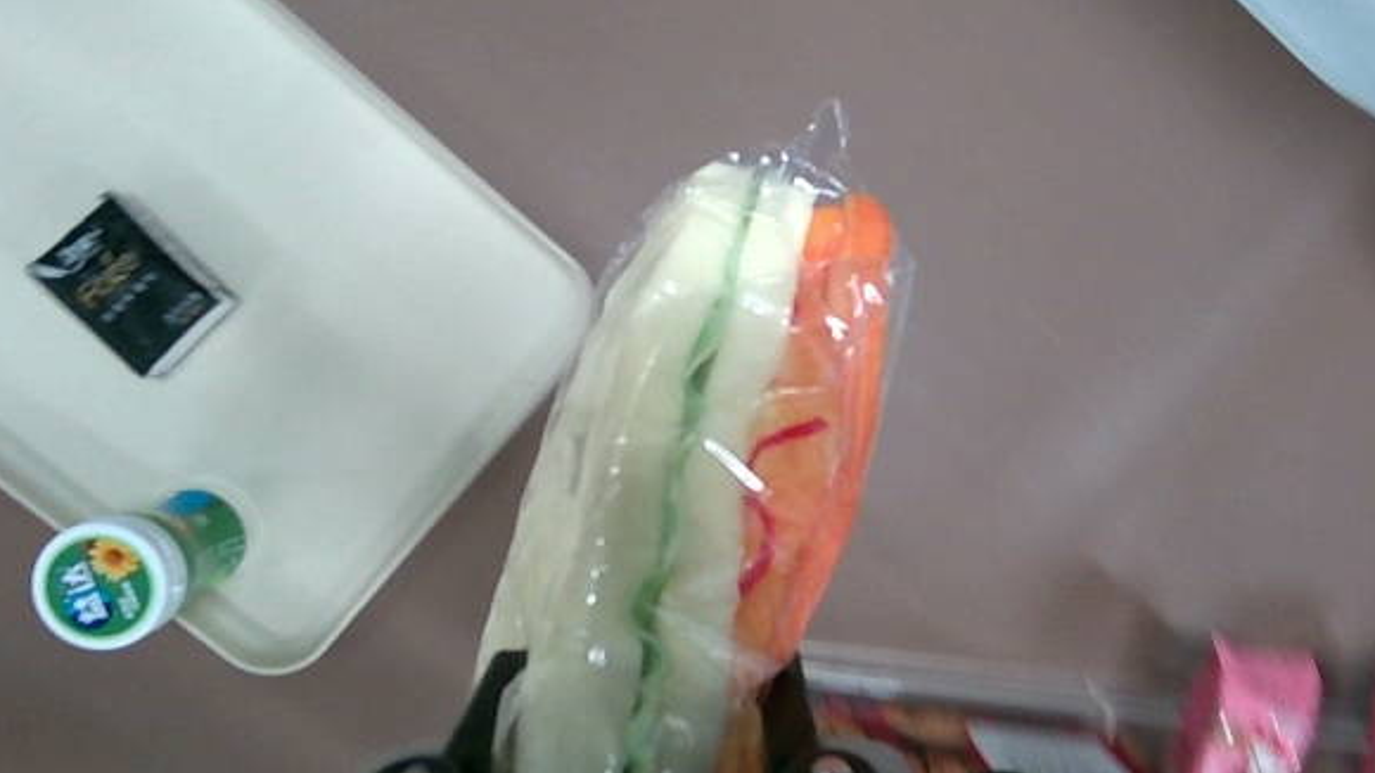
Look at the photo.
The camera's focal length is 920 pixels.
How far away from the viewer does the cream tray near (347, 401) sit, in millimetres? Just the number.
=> 461
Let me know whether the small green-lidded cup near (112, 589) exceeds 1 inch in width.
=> yes
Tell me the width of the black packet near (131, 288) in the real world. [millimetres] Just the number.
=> 75
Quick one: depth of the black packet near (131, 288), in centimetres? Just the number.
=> 42.2
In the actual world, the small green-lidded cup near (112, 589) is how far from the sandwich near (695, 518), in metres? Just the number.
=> 0.349
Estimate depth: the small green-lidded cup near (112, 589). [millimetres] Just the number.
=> 377
